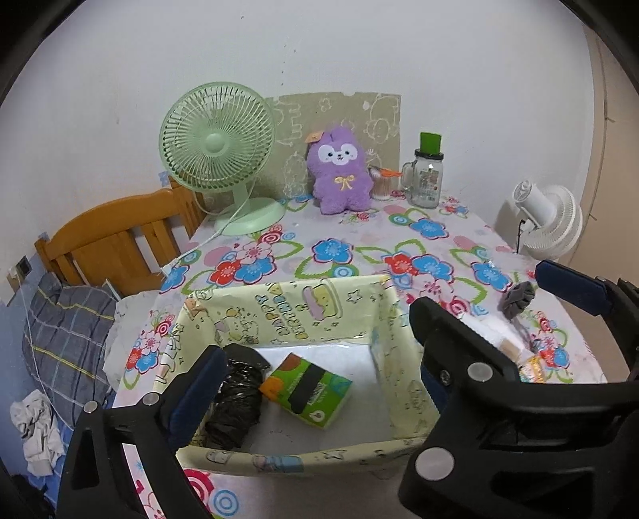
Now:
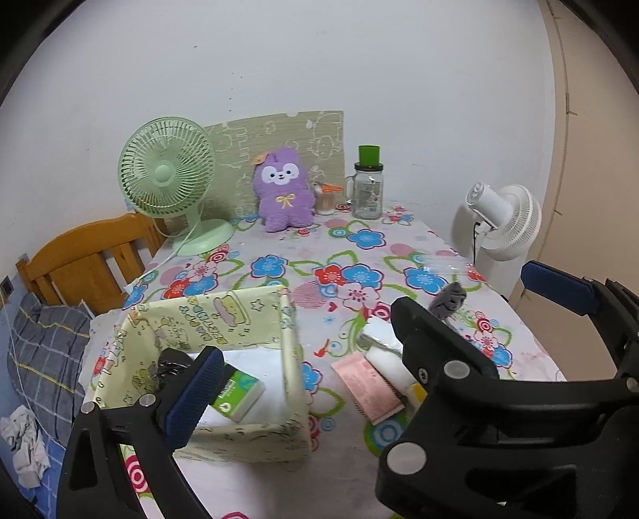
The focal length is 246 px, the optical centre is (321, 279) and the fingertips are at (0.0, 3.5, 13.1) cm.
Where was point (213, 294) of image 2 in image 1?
[301, 283]
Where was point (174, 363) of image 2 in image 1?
[241, 362]
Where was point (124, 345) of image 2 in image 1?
[180, 344]
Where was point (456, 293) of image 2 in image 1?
[528, 292]
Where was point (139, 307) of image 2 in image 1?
[199, 294]
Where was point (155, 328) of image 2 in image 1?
[216, 320]
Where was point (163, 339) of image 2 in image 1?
[225, 333]
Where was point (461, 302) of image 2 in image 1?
[529, 302]
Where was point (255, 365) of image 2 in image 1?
[339, 364]
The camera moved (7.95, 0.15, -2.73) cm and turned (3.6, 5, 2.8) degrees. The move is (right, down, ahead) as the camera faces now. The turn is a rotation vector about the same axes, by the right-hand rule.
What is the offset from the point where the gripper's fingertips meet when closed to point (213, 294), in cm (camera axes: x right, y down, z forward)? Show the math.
Same point in image 1: (301, 283)
Lens distortion: too large to triangulate
Depth ≈ 24.3 cm
Right of the camera ≈ -11.5 cm
Down from the camera ≈ 1.7 cm
Offset = (right, down, depth) - fingertips = (-11.5, 1.7, 24.3) - (0.0, 3.5, 13.1) = (-11.5, -1.8, 11.2) cm
Between the fingers? no
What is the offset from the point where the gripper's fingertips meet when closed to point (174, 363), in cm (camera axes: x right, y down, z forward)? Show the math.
Same point in image 1: (241, 362)
Lens distortion: too large to triangulate
Depth ≈ 23.6 cm
Right of the camera ≈ -17.1 cm
Down from the camera ≈ 9.7 cm
Offset = (right, down, depth) - fingertips = (-17.1, 9.7, 23.6) - (0.0, 3.5, 13.1) = (-17.1, 6.2, 10.5) cm
Between the fingers? no
